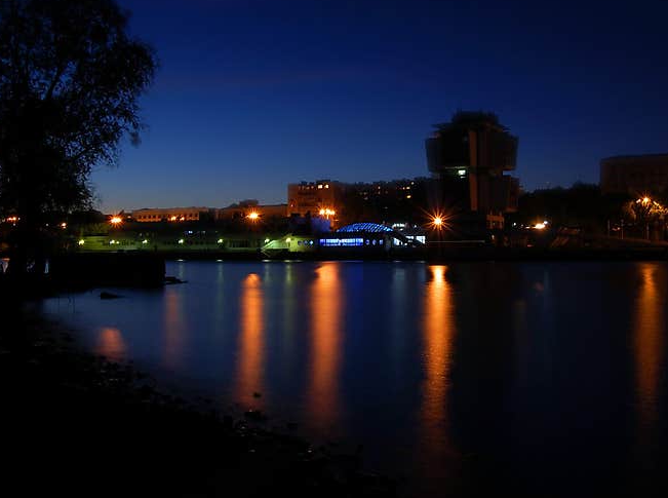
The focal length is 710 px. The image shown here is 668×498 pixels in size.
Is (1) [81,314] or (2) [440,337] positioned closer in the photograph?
(2) [440,337]

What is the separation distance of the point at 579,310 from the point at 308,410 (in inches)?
677

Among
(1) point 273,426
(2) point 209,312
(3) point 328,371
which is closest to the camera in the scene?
(1) point 273,426

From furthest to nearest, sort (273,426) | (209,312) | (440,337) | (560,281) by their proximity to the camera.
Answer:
(560,281)
(209,312)
(440,337)
(273,426)

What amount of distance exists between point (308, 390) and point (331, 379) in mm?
1105

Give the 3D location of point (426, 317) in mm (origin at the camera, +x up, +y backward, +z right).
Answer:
(-2261, -23266, 3036)

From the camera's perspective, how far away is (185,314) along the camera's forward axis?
81.6 feet

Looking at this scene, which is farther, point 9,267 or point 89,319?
point 9,267

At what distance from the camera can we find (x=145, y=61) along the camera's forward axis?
1041 inches

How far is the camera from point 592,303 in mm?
27841

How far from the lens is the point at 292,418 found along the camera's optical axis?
32.2 feet

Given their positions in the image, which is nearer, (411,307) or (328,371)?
(328,371)

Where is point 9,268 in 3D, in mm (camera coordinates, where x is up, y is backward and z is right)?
(-738, -27702, -12281)

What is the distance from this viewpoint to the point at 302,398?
1112cm

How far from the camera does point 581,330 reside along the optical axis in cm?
1923

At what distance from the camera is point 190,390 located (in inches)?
465

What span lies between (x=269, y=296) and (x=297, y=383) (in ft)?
75.0

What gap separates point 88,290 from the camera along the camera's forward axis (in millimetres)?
34890

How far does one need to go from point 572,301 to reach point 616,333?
1101cm

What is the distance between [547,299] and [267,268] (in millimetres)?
50046

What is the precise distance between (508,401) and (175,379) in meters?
5.91

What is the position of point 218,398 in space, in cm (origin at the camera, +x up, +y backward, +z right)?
(-233, -1119, -179)

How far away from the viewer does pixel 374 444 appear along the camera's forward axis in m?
8.44
